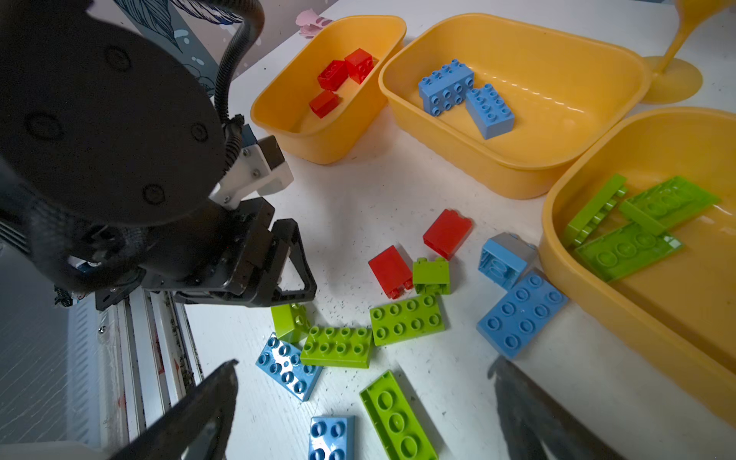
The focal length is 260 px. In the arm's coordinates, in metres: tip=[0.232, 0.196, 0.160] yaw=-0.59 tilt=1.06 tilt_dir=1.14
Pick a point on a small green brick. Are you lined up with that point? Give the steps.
Small green brick: pixel (333, 347)
Spot straight below the gripper: (414, 389)
Offset right in the image ≈ -0.067 m
Offset up in the image ≈ 0.030 m
Image right, in the arm's axes = (cos(yaw), sin(yaw)) = (cos(-0.59), sin(-0.59)) = (0.831, -0.556)
Image up, in the arm's axes = (-sin(yaw), cos(yaw)) = (0.556, 0.831)
Move = offset right × image right + offset up × image up = -0.067 × (0.831, -0.556) + 0.030 × (0.556, 0.831) = (-0.039, 0.062) m
New position = tip + move = (0.232, 0.196) + (-0.039, 0.062) = (0.193, 0.258) m
Length of the move = √((-0.039)² + 0.062²) = 0.073 m
Lined up (within 0.02 m)? 0.073 ≥ 0.02, so no
